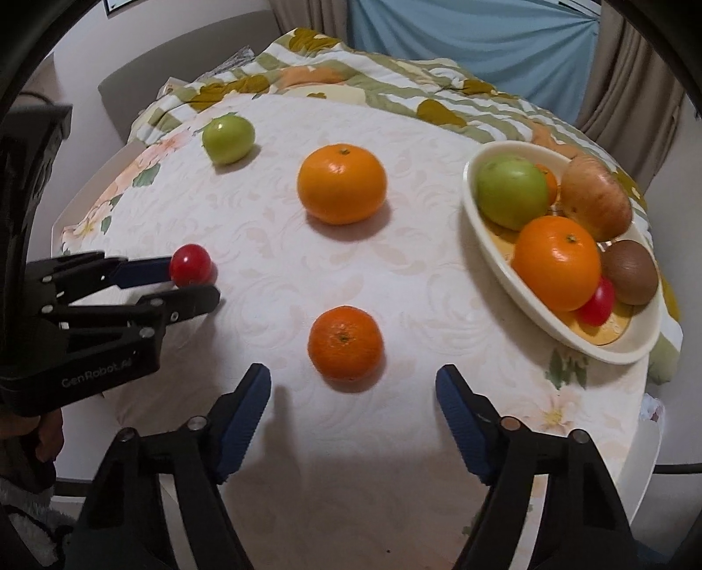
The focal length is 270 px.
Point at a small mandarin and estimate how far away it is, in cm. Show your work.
Position in the image: (345, 342)
Edges: (329, 309), (360, 380)
Apparent size = √((360 - 329)² + (380 - 309)²) = 77 px
True size ≈ 3.5 cm
Depth = focal length × true size / apparent size = 270 × 3.5 / 77 = 12.3 cm
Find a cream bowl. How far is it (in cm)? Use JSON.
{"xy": [496, 259], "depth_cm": 11.9}
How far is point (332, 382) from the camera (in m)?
0.132
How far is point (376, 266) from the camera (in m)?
0.163
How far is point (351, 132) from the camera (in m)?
0.240
